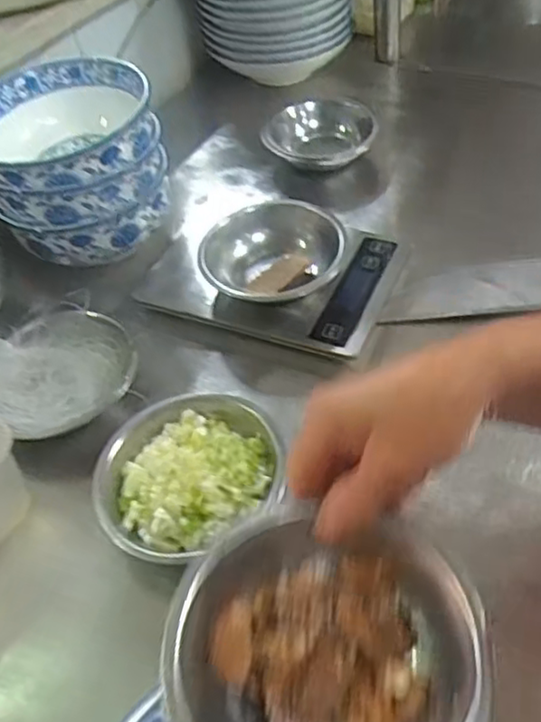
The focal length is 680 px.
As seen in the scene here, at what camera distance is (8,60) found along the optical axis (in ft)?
2.63

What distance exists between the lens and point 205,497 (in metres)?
0.47

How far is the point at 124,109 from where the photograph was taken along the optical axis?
0.66 m

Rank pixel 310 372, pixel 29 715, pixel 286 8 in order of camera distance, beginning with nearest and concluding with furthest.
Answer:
pixel 29 715 < pixel 310 372 < pixel 286 8

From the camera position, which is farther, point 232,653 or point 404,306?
point 404,306

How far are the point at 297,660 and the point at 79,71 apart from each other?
59.7 cm

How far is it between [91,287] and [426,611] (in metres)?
0.50

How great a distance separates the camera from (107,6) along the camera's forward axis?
79.6cm

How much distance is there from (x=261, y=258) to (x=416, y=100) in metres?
0.40

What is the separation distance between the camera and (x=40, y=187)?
0.59 m

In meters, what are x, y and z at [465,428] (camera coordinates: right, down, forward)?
(0.090, 0.031, 0.310)

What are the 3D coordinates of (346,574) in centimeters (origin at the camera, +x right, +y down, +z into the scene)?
(3.6, 10.0, 32.4)

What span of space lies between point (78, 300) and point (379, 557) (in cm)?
39.9

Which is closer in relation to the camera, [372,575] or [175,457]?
[372,575]

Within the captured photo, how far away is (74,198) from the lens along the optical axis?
1.979ft

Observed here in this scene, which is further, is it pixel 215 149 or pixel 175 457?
pixel 215 149

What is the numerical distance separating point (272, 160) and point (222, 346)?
0.28 metres

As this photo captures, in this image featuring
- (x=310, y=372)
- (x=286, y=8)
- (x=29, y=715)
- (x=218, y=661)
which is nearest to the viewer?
(x=218, y=661)

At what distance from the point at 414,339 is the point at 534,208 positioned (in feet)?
0.79

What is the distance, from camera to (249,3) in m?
0.83

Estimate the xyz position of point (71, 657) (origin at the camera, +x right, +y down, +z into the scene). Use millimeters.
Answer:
(-126, 188, 459)

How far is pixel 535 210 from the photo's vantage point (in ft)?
2.30

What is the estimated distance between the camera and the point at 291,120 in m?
0.78
